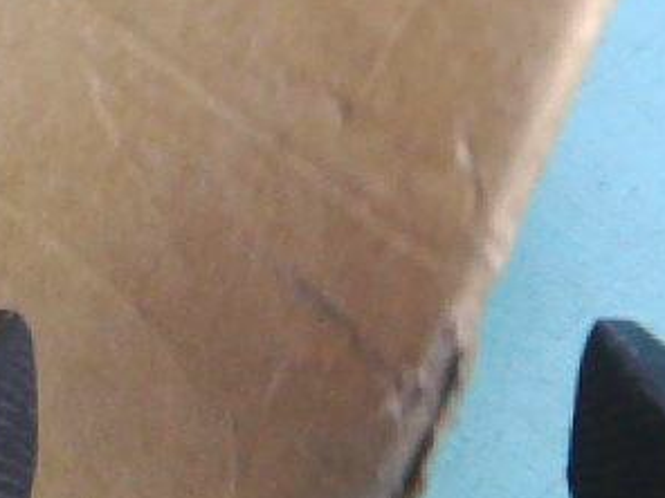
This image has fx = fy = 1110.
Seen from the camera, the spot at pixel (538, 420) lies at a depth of 26.9cm.
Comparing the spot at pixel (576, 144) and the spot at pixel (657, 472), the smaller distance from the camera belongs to the spot at pixel (657, 472).
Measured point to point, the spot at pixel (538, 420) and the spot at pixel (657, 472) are 16.9cm apart.
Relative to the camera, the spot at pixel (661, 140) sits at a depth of 26.0cm.
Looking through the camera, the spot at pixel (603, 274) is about 26.4cm away.
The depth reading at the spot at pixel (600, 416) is 11.5cm.
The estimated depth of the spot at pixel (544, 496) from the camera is 27.1cm.
